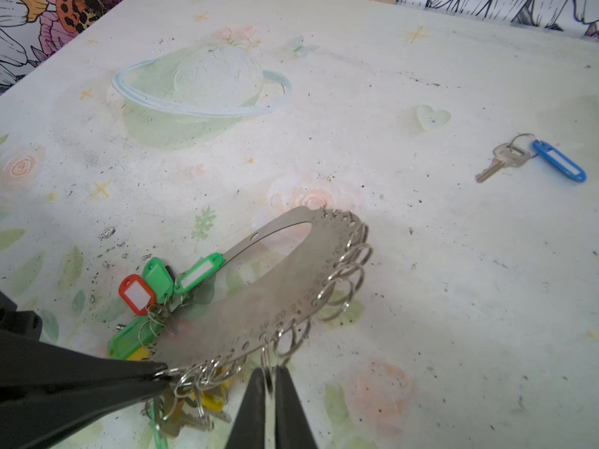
> For the blue tag at (552, 155) and the green tag at (205, 268), which is farther from the gripper's fingertips?
the blue tag
> What 3D move in camera directions (left/right, up/down, forward/back) takes the green tag at (205, 268) to the position of the yellow cross at (100, 188)? Give it in cm.
left: 14.3 centimetres; up: 8.0 centimetres; forward: 7.7 centimetres
